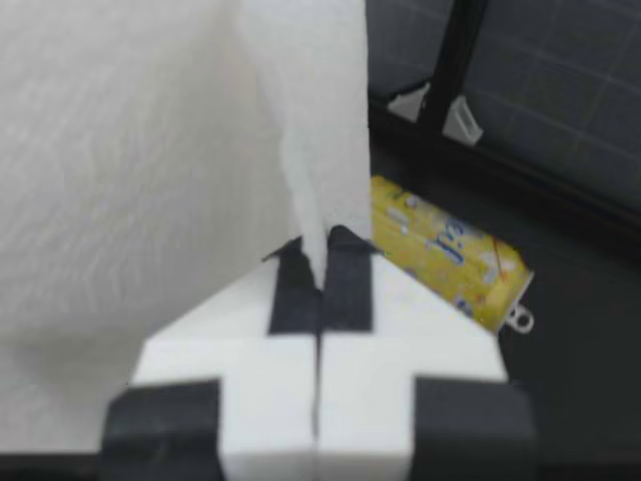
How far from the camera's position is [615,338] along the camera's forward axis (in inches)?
16.92

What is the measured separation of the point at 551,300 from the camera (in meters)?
0.449

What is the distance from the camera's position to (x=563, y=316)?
1.440 feet

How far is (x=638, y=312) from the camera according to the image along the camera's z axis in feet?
1.475

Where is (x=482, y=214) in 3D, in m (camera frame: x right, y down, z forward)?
(0.132, -0.028, 0.510)

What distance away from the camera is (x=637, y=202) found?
53.8cm

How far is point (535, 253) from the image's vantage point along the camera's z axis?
19.05 inches

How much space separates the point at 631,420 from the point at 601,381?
2.9 centimetres

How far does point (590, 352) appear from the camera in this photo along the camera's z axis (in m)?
0.419

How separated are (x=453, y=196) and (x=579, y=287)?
0.122m

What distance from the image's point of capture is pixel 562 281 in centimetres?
46.4

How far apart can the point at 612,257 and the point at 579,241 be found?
27 mm

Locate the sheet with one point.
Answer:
(309, 119)

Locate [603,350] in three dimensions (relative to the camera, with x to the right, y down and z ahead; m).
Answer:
(0.189, 0.066, 0.421)
